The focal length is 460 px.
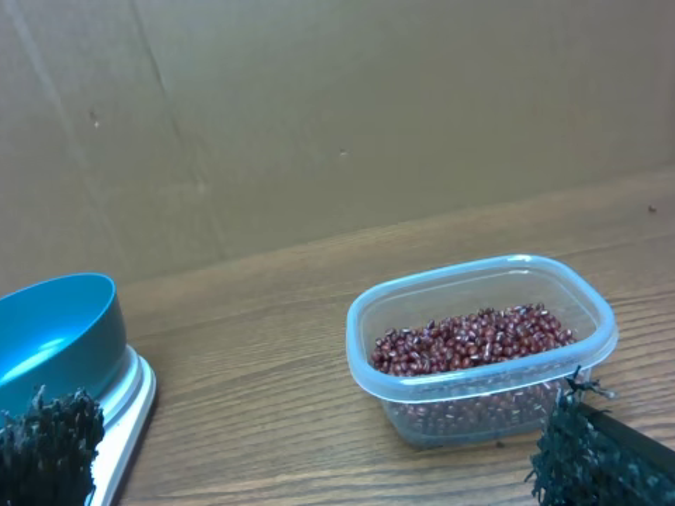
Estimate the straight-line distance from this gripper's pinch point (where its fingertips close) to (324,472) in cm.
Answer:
23.2

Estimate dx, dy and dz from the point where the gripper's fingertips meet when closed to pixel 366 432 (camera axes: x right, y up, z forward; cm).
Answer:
(2.3, -9.1, 22.6)

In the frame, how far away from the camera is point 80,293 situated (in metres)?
0.42

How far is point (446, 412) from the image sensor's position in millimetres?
268

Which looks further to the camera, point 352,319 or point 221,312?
point 221,312

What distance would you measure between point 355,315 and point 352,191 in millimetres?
316

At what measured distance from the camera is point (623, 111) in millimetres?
570

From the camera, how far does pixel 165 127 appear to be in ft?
1.85

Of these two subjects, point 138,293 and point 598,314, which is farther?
point 138,293

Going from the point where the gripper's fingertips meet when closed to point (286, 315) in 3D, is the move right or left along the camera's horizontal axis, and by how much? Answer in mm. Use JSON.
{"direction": "left", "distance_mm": 52}

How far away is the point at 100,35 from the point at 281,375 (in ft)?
1.44

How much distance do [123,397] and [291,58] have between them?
0.40m

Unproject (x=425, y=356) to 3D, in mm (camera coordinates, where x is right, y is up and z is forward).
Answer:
(61, -71, 317)

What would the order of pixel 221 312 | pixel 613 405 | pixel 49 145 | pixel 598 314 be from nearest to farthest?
pixel 598 314 → pixel 613 405 → pixel 221 312 → pixel 49 145

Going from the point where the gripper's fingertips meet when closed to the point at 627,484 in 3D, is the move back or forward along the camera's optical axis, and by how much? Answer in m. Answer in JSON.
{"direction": "back", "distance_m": 0.021}

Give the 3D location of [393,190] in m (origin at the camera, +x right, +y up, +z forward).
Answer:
(0.074, 0.083, 0.609)

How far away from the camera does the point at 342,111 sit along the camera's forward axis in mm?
562

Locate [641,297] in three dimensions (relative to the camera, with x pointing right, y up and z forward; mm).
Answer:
(253, -37, 383)

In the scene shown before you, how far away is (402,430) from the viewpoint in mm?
294

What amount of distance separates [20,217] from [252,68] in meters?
0.38

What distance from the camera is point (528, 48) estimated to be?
0.54 meters

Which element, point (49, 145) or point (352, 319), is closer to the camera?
point (352, 319)

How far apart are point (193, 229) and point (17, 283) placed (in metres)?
0.28

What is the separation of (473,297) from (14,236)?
0.62 metres

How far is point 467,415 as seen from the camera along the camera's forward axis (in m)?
0.27

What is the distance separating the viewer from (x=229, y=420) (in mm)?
360

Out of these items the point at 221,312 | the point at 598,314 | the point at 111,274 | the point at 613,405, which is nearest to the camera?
the point at 598,314
